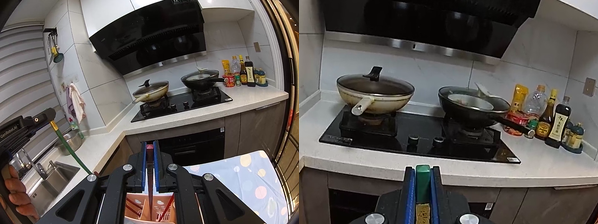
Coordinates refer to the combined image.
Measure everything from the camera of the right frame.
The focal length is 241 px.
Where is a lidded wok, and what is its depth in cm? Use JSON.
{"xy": [375, 95], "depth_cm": 83.4}
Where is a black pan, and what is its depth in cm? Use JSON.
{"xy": [472, 105], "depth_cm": 98.2}
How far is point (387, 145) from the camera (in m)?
0.841
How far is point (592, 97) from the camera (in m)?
1.067
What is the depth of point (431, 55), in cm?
119.9
